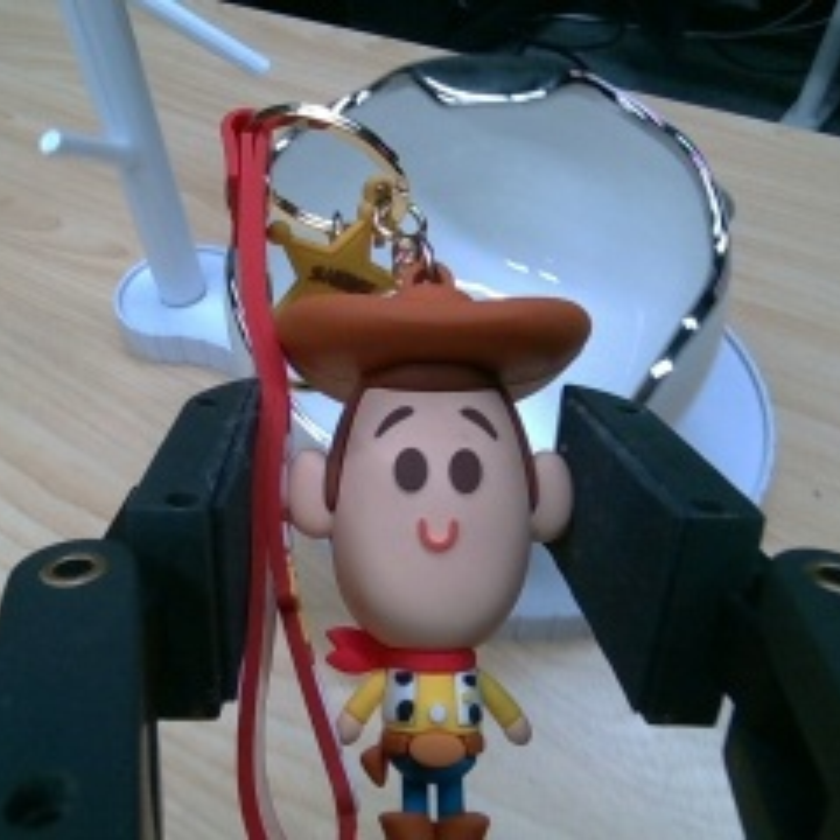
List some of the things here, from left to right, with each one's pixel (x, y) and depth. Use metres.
1. white stand: [173, 306]; 0.314 m
2. silver-rimmed white bowl: [530, 176]; 0.244 m

